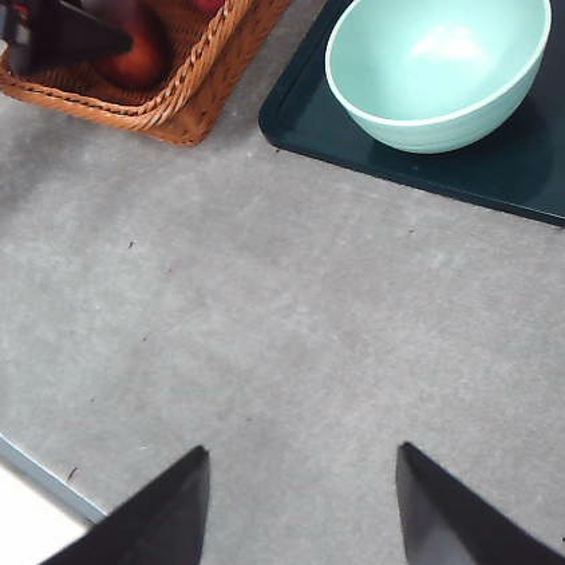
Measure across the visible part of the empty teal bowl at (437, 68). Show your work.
True size ≈ 11.0 cm
Edges: (326, 76), (534, 76)
Size in pixels = 534 - 326 = 208 px
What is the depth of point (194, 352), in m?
0.37
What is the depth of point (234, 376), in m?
0.35
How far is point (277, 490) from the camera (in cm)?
31.9
